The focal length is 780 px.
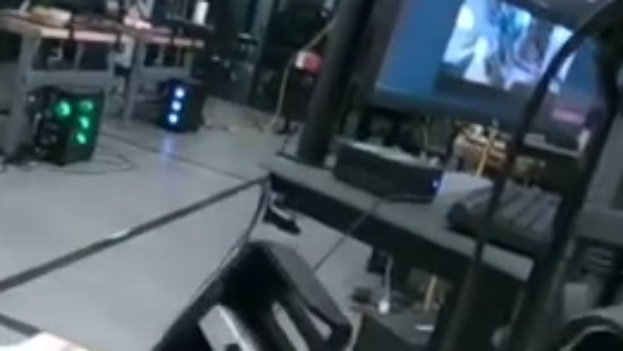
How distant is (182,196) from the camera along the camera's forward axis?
15.204ft

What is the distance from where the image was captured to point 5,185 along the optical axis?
12.855ft

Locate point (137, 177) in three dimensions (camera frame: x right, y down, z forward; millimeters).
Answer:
(-1089, 7, 4784)

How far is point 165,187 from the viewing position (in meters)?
4.712

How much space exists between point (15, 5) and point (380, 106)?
399.9cm

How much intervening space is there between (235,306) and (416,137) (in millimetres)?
955

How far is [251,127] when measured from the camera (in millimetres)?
6043

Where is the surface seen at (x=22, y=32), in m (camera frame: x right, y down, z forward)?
(-1.659, -0.838, 4.371)

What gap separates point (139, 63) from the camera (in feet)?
18.542

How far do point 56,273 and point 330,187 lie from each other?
2.209 meters

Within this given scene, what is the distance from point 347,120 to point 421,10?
0.191 metres

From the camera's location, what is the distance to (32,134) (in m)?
4.618

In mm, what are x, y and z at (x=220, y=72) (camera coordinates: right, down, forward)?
(-690, -754, 5870)

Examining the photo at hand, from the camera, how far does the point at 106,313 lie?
2772 millimetres

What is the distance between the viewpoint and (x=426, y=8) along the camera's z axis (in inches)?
40.43

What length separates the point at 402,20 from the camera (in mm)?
1007

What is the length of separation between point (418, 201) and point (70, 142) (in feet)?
13.048
